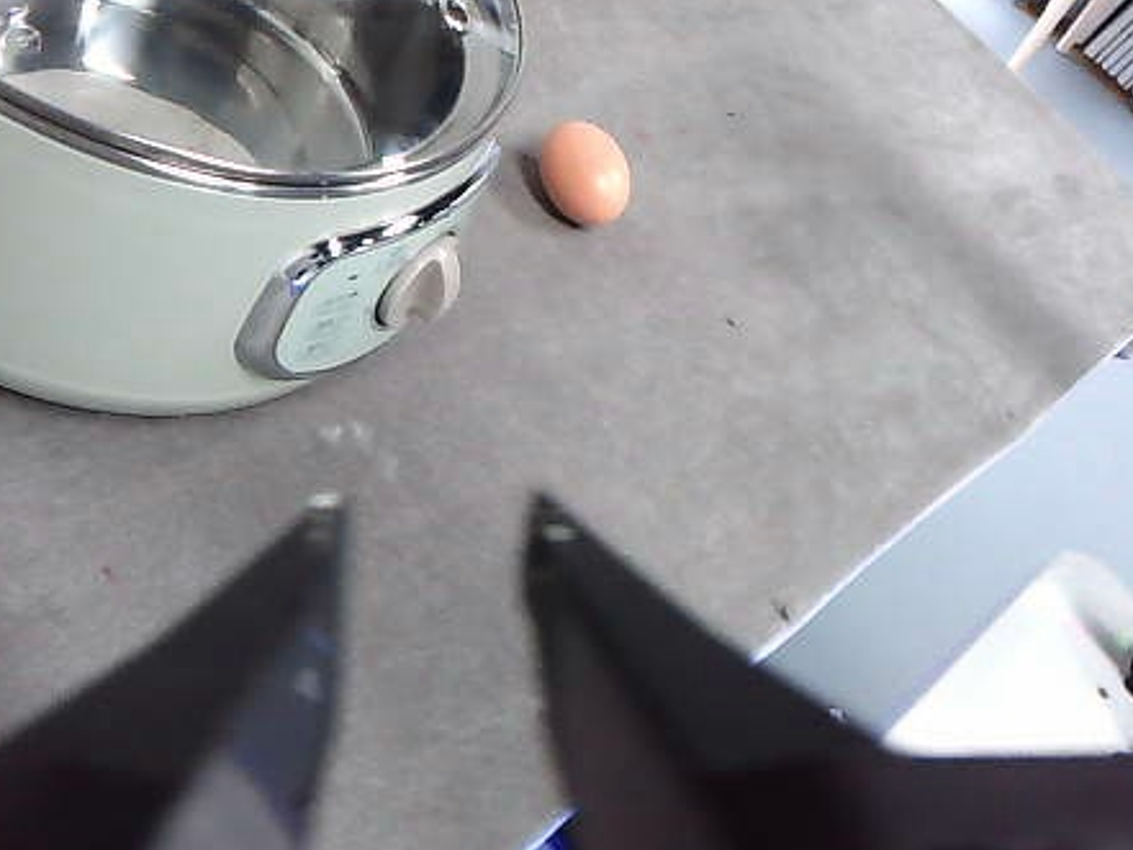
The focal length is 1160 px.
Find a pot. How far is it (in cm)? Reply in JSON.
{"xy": [129, 93], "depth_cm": 50.4}
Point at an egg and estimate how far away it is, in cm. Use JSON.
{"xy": [581, 157], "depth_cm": 58.5}
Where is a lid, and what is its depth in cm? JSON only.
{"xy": [209, 16], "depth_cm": 49.6}
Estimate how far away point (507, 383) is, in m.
0.506
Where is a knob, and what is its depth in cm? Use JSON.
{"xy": [422, 291], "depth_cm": 40.0}
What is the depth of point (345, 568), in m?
0.418
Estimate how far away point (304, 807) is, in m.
0.109
